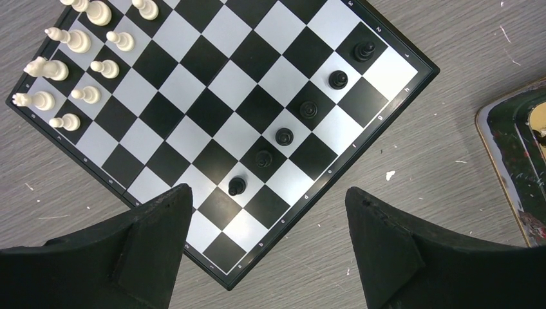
**State the distance between the gripper fingertips and the black pawn at pixel <338, 76>. A rough figure will do. Spell it out.**
Thirteen centimetres.

**How far ahead along the tool axis is the board at pixel <232, 59> from the TCP? A rough figure will do. Spell it out.**
Fourteen centimetres.

**What direction, left or right, puts the gripper in line with the board at pixel <232, 59>?**
Left.

